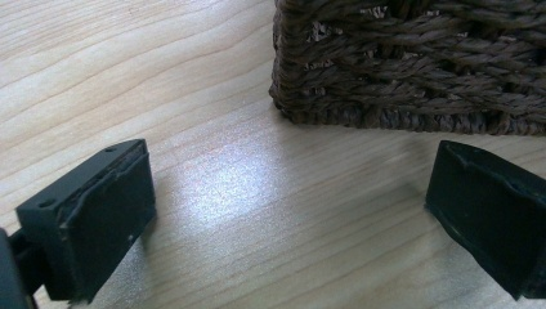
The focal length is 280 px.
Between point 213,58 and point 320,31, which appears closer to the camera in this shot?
point 320,31

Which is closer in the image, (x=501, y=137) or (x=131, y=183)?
(x=131, y=183)

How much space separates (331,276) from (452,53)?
0.075 metres

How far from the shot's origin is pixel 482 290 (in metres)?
0.087

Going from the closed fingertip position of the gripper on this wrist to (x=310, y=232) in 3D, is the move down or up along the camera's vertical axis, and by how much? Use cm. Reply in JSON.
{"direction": "down", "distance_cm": 2.4}

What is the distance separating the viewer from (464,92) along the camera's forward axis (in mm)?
91

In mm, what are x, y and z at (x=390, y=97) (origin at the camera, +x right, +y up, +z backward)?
(39, 19, -93)

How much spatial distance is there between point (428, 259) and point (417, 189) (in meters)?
0.023

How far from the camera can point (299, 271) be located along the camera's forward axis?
8.8 cm

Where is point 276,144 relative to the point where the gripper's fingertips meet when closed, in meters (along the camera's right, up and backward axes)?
(-0.009, 0.006, 0.007)

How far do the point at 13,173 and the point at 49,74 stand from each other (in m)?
0.043

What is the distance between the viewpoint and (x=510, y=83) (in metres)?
0.089

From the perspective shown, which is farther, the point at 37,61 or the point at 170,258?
the point at 37,61

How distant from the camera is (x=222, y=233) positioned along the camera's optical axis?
9.2 cm

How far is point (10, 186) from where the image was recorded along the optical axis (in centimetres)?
9.6

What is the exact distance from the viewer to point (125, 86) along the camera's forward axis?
0.370ft

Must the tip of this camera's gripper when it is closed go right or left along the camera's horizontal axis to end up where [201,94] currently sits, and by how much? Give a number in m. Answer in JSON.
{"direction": "left", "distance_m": 0.039}

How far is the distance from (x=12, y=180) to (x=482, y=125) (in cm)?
17.0

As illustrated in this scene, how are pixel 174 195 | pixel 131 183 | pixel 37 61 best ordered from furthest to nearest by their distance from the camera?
pixel 37 61
pixel 174 195
pixel 131 183

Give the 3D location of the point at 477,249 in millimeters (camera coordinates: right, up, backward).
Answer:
(51, -24, -69)

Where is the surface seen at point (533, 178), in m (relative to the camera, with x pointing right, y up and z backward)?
(0.059, -0.005, -0.063)

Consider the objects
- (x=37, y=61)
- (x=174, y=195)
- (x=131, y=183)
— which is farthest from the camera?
(x=37, y=61)

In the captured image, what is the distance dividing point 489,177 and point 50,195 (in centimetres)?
9.7

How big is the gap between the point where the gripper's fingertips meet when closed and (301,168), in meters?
0.011

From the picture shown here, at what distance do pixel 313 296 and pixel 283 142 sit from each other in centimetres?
5.3

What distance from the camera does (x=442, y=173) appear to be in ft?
0.259

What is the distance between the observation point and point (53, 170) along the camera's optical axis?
0.099 m
